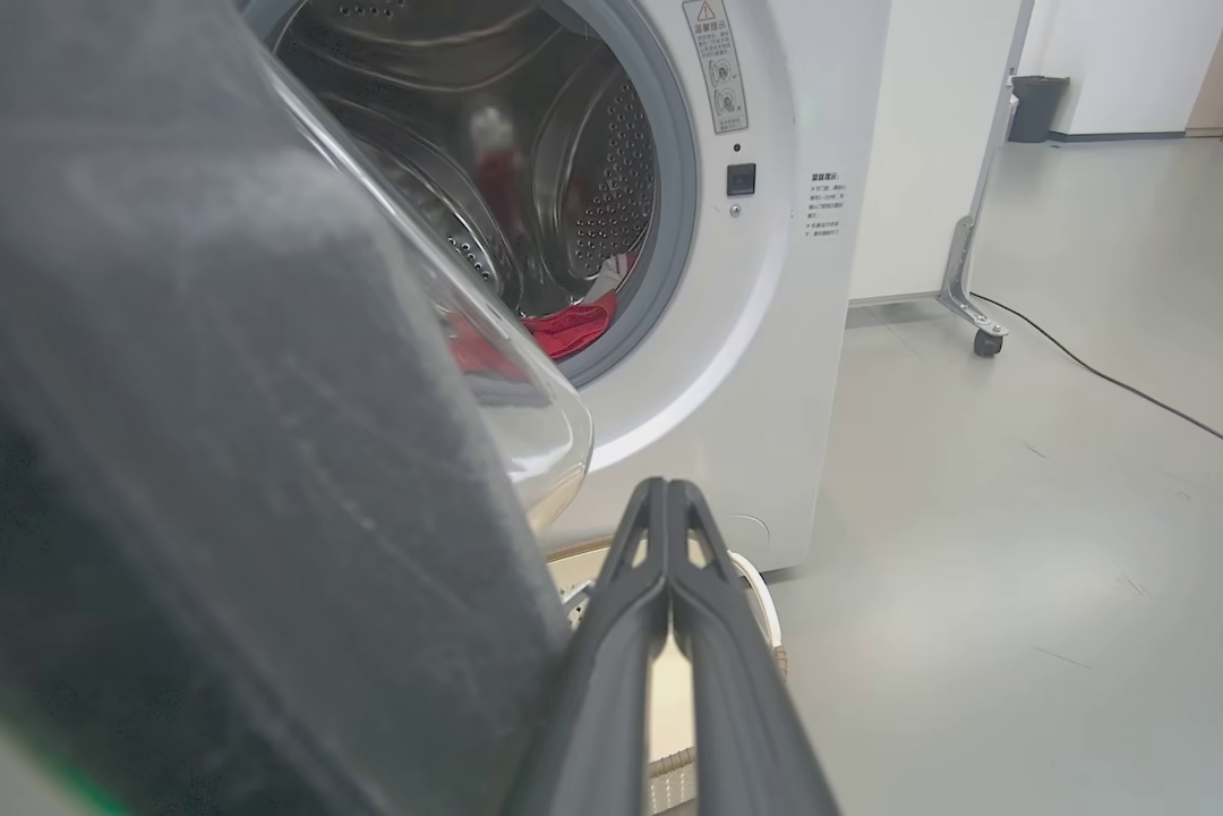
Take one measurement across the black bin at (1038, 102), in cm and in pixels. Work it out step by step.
True size ≈ 24.2 cm
Edges: (1034, 142), (1041, 76)
Size in pixels = √((1041 - 1034)² + (142 - 76)²) = 66 px
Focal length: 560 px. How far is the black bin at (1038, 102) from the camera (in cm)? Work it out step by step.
Distance from the camera = focal length × true size / size in pixels = 560 × 24.2 / 66 = 205.3 cm
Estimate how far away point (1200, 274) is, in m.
1.35
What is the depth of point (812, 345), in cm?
44.1
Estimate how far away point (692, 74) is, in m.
0.34
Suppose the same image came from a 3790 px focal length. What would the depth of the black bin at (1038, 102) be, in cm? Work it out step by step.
Distance from the camera = focal length × true size / size in pixels = 3790 × 24.2 / 66 = 1389.7 cm
